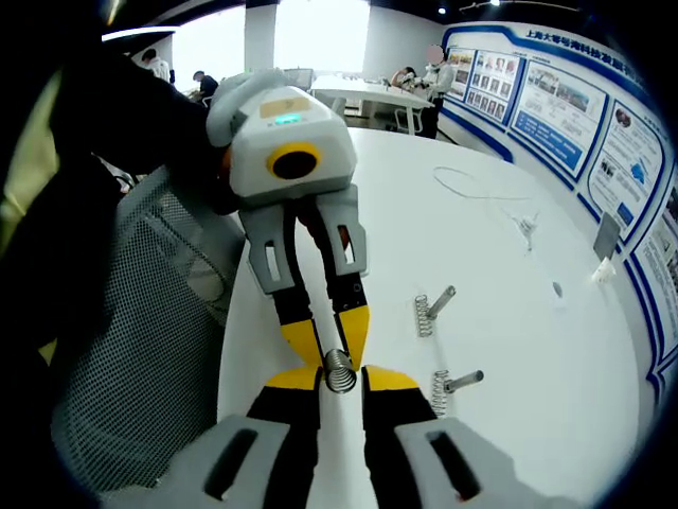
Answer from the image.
Input: So how far away from us is the point at <494, 128> in this picture? (in mm) Roughly is fine. Format: JSON
Output: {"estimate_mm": 2019}
Input: How far back from the lens is the point at <511, 195>? (in mm) Roughly is fine. Format: JSON
Output: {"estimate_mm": 523}
Input: Estimate depth: the point at <445, 160>. (in mm) Roughly is fine. Format: JSON
Output: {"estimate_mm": 590}
Input: How far off is the point at <390, 79> from whoever took this picture? (in mm) Roughly is fine. Format: JSON
Output: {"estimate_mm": 2909}
Input: Of the point at <370, 354> and the point at <402, 243>, which lies nearer to the camera? Format: JSON
Output: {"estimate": "point at <370, 354>"}
Input: Roughly how far is the point at <445, 160> from the point at <370, 354> in the actual scene? (in mm) Roughly is fine. Format: JSON
Output: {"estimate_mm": 623}
Input: What's the camera depth reading for the point at <462, 395>? (in mm) Roughly is fine. Format: JSON
Output: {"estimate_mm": 193}
